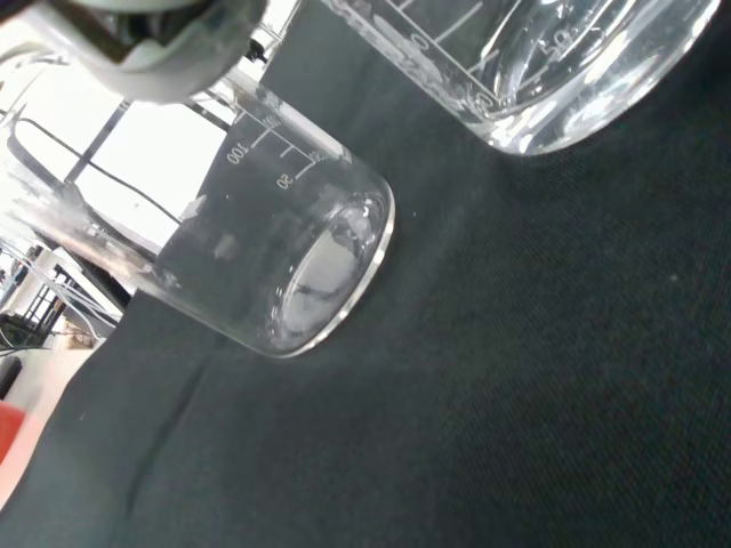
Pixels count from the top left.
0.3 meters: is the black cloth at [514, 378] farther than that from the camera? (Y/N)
N
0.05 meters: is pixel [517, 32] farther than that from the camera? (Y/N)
Y
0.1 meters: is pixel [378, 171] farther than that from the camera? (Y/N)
Y
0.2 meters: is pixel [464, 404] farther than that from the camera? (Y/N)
N
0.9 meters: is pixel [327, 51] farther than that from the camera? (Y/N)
N
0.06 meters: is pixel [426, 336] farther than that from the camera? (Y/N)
Y
